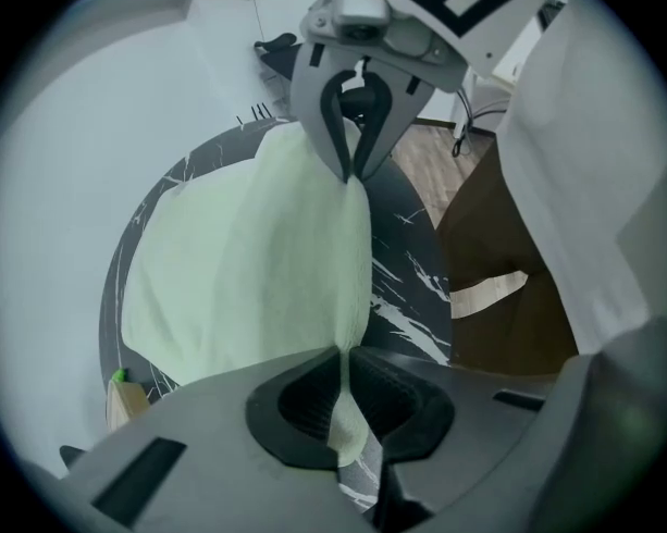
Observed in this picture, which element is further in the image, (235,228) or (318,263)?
(235,228)

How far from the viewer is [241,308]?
0.135 metres

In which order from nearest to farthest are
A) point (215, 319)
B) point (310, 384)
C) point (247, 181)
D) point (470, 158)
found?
point (310, 384), point (215, 319), point (247, 181), point (470, 158)

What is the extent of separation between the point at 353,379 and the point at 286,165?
21.6cm

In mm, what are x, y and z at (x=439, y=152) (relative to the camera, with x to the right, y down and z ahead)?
(875, -964, 1070)

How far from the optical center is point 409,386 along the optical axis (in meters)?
0.055

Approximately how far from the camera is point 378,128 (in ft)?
0.330

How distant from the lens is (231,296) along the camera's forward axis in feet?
0.458

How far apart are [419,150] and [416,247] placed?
4.924ft

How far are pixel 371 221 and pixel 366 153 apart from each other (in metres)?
0.059

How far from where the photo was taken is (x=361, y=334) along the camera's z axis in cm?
11.6

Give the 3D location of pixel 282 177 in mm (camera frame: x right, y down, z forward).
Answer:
(-57, -98, 166)

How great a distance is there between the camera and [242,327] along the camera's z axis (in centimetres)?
13.0

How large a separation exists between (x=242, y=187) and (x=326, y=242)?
0.462 ft

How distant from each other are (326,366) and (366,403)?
36 millimetres

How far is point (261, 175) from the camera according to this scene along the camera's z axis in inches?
6.97

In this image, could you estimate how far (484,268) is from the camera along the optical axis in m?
0.210

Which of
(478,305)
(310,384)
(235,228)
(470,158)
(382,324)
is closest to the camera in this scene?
(310,384)

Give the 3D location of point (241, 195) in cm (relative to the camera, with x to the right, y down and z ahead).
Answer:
(-11.3, -8.7, 17.7)

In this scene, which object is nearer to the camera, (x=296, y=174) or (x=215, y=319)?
(x=215, y=319)

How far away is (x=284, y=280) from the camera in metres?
0.138

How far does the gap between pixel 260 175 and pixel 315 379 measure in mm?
214
